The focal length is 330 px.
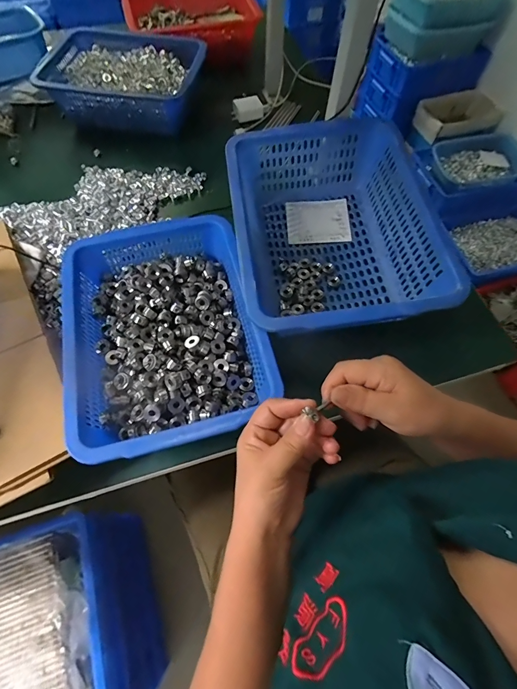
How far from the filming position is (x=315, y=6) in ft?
6.32

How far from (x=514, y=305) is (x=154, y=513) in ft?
4.92

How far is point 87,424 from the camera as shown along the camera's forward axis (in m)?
0.36

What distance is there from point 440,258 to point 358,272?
0.469 feet

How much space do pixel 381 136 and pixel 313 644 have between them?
2.086 ft

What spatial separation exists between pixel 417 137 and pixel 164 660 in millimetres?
2393

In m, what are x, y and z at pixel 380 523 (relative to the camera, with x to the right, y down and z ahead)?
(0.093, 0.136, 0.254)

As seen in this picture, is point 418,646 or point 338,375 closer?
point 418,646

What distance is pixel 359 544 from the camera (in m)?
0.25

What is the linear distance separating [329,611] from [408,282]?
1.379ft

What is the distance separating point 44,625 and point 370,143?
3.403ft

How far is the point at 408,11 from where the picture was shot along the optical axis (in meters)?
1.48

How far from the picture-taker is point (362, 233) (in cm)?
58.0

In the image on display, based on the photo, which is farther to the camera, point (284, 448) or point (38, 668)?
point (38, 668)

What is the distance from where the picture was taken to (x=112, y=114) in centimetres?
69.3

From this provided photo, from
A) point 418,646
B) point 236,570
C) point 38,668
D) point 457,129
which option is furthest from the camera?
point 457,129

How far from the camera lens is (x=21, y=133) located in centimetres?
72.7

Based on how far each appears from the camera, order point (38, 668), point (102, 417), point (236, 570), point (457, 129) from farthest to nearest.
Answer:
point (457, 129) > point (38, 668) > point (102, 417) > point (236, 570)

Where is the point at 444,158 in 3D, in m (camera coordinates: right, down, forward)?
(0.805, -0.805, 1.442)

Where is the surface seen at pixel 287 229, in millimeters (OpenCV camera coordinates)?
(53, -205, 594)

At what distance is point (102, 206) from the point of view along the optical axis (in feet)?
1.97

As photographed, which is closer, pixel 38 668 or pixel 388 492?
pixel 388 492

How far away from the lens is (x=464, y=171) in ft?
4.59
